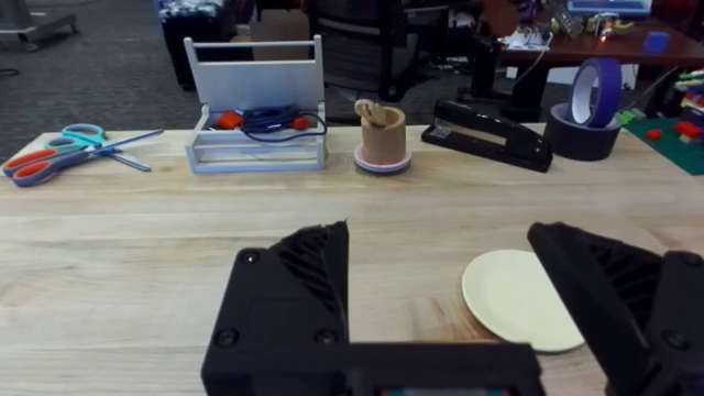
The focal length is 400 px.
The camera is 29.5 cm above the table.
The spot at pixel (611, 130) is 4.7 cm above the table.
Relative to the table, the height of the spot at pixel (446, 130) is 1.8 cm.
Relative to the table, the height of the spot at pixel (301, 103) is 5.6 cm.
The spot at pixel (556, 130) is 3.4 cm above the table.
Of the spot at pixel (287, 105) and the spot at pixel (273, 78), the spot at pixel (287, 105) is lower.
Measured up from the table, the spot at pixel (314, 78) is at 9.5 cm.
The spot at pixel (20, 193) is 0.0 cm above the table.
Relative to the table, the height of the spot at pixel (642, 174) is 0.0 cm.
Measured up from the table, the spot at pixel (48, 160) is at 1.6 cm.
